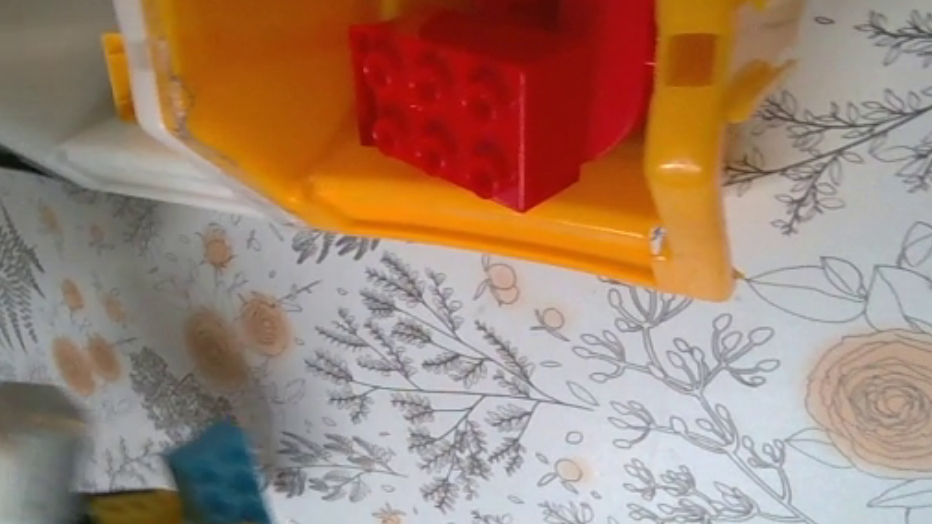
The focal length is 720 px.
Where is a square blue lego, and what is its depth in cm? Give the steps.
Location: (216, 475)
Opposite edges: (183, 506), (257, 482)
Span in pixels = sqrt((257 - 183)^2 + (506 - 482)^2) = 78 px
Real span: about 3.1 cm
Depth = focal length * real span / span in pixels = 720 * 3.1 / 78 = 28.6 cm
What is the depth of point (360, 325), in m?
0.27
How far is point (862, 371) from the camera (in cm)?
17.4
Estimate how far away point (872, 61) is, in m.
0.15
